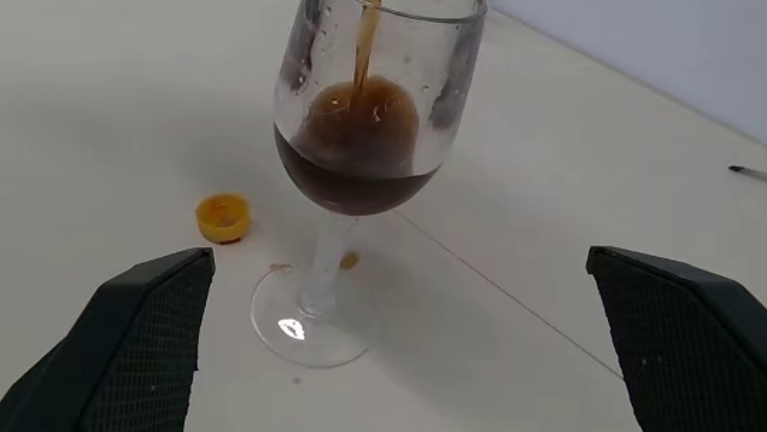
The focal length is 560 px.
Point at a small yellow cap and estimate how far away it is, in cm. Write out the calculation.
Location: (225, 215)
Opposite edges: (222, 193), (222, 243)
Span in pixels = 243 - 193 = 50 px
Physical span ~ 2.9 cm
Depth = focal length * physical span / span in pixels = 560 * 2.9 / 50 = 32.5 cm
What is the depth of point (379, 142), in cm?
18.6
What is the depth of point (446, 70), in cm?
17.8
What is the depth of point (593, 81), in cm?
58.8
